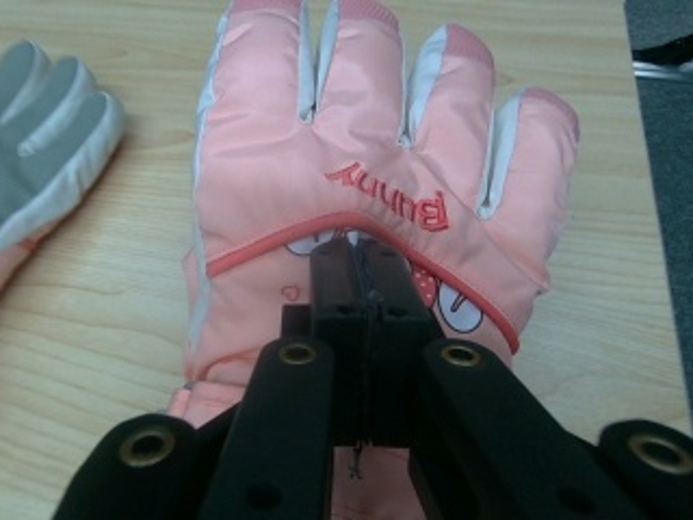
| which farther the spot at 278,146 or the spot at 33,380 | The spot at 33,380. |
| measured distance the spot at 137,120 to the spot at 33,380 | 0.15 m. |
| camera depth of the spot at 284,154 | 0.12 m. |
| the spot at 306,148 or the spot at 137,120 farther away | The spot at 137,120. |
